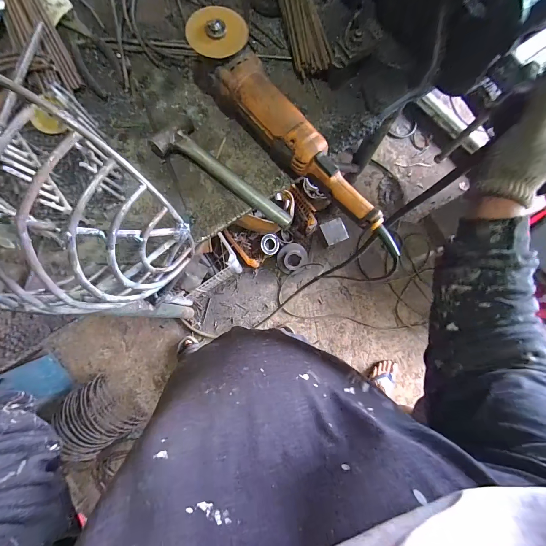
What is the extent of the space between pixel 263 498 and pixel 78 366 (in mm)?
1367

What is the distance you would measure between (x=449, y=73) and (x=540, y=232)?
946 mm

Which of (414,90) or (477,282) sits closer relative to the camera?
(477,282)

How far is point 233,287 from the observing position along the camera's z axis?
1316 mm

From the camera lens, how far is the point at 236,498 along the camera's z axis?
0.20 m

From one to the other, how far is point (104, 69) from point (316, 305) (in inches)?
41.90

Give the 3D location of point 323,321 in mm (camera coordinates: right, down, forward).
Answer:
(226, 216, 1302)

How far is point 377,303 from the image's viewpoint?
1303mm

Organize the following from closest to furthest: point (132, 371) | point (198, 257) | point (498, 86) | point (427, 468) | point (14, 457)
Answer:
point (427, 468), point (14, 457), point (498, 86), point (198, 257), point (132, 371)

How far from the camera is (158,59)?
19.20 inches

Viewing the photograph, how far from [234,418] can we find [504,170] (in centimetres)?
35.0

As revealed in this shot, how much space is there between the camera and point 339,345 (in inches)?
50.82

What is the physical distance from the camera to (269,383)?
0.29 m

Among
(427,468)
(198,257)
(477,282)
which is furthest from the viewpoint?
(198,257)

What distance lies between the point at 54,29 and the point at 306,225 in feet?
3.12

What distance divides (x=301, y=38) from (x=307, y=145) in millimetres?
205

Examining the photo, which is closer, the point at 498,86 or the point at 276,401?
the point at 276,401

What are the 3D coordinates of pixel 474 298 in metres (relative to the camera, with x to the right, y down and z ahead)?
(0.218, 0.027, 0.315)

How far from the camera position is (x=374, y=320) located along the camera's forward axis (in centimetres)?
129.8

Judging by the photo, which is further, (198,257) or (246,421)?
(198,257)

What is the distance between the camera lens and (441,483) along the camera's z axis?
0.579ft

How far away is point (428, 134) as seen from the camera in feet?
4.73

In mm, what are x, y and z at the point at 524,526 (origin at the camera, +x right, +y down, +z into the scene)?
(123, 124, 142)
